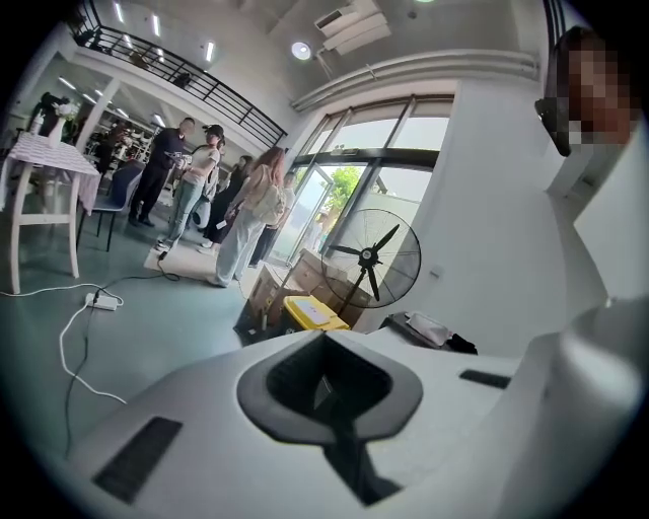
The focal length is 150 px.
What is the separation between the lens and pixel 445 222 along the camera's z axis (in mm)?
1132

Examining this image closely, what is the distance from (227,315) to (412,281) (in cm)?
157.3

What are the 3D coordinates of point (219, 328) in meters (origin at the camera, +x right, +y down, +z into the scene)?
(-0.845, 0.582, 1.033)

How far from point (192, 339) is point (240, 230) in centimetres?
110.5

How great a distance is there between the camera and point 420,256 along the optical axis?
39.37 inches

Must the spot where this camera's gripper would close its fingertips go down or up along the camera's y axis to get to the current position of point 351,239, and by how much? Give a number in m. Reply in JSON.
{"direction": "up", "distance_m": 0.208}

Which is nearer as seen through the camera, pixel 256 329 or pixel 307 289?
pixel 256 329

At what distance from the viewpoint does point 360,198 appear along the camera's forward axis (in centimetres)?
216.3

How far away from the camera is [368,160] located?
231.4 cm

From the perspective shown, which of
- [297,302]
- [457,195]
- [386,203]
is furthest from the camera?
[386,203]

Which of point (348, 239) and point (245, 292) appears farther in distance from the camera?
point (245, 292)

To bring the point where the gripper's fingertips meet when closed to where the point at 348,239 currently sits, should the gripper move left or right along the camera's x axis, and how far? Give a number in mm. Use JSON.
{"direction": "right", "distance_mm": 209}

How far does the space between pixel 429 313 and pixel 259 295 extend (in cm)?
156.0

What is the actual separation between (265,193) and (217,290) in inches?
46.04

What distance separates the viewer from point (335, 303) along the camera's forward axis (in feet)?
5.83

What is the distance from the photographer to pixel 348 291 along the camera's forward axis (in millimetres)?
1325

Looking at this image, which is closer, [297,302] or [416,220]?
[297,302]

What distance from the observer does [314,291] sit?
5.070ft

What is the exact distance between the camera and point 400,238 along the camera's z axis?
3.804ft

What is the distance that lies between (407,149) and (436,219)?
4.752 feet

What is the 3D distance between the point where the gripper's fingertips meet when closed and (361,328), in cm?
144.3

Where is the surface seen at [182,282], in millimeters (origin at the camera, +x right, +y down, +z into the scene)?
(-1431, 253, 1206)

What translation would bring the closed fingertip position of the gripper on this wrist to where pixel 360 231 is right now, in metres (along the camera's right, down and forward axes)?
(0.302, -0.272, 1.158)

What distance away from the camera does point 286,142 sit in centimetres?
430.4

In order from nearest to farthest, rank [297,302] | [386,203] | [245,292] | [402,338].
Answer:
[402,338] → [297,302] → [245,292] → [386,203]

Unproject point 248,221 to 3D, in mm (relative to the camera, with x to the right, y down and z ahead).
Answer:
(-786, -377, 1489)

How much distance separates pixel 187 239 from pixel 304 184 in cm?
267.1
